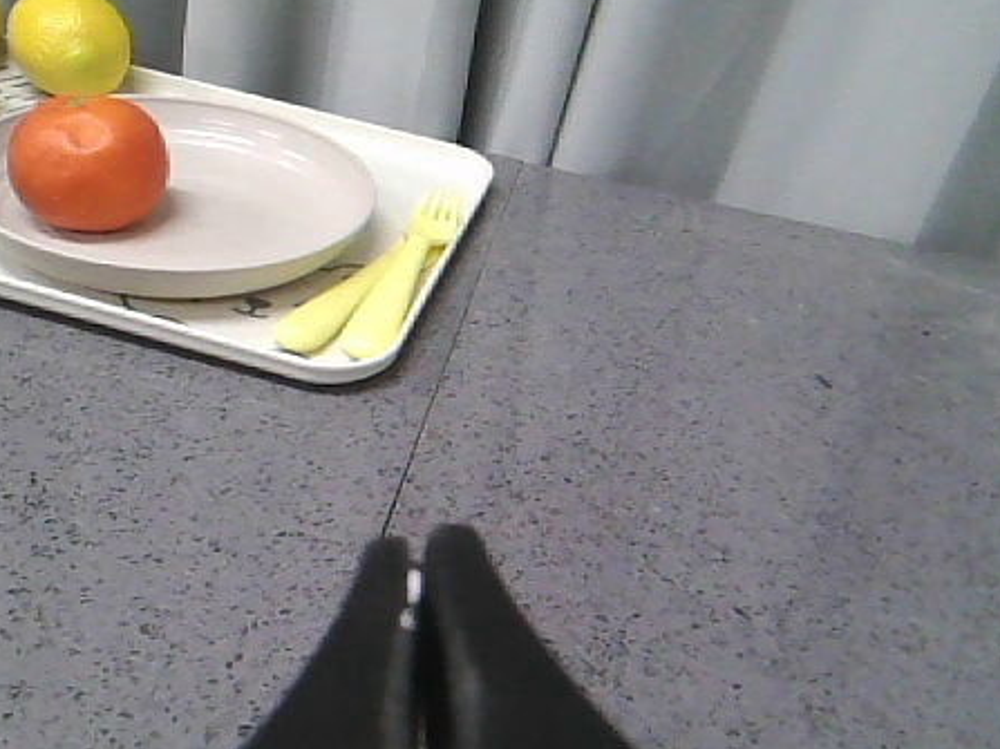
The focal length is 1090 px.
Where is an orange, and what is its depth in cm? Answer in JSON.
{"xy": [90, 166], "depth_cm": 49.1}
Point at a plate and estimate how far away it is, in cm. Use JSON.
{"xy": [269, 200], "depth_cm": 58.9}
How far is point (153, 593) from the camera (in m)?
0.33
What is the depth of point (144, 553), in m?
0.35
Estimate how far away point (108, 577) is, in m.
0.34
